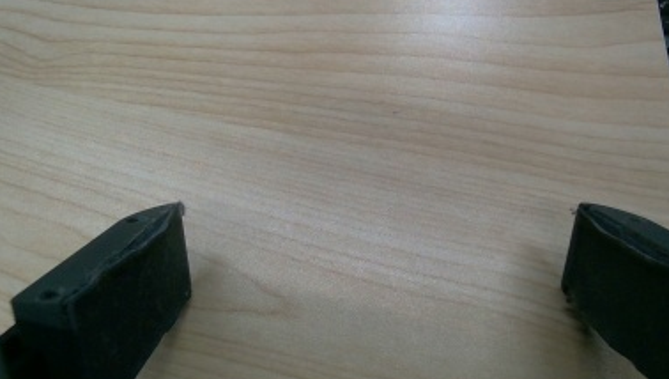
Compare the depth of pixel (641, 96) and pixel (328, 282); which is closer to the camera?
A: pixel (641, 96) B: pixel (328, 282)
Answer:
B
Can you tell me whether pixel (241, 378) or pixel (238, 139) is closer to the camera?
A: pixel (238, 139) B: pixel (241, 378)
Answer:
B
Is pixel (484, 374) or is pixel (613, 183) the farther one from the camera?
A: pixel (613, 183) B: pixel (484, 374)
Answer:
A
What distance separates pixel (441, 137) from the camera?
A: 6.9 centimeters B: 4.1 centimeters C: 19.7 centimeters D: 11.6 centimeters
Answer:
D
